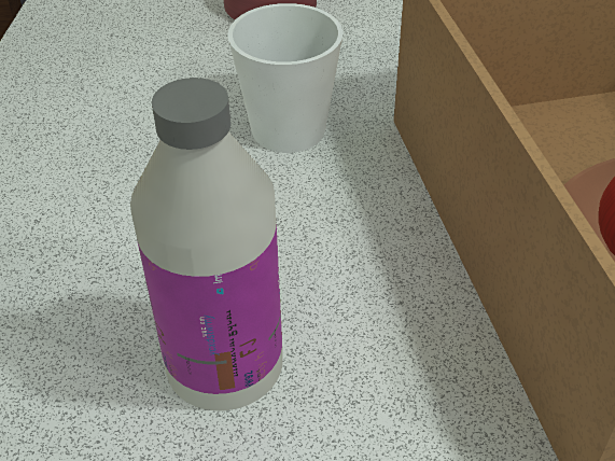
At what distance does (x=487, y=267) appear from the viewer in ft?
1.489

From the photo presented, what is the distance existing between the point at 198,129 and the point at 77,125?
0.996ft

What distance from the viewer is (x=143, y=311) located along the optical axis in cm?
47.0

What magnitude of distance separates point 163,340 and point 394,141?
0.247 m

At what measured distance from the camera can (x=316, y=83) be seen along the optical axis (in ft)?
1.727

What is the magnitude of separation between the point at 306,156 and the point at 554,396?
0.246 metres

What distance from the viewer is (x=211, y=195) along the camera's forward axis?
1.097 feet

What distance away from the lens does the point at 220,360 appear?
393 millimetres

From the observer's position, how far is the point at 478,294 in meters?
0.475

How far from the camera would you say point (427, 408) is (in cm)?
42.2

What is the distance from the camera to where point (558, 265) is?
0.366m

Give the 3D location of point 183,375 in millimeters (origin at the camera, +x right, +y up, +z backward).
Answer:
(-61, -71, -409)

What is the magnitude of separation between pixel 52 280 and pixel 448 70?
0.848ft

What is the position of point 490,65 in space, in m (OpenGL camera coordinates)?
(0.126, 0.114, -0.570)
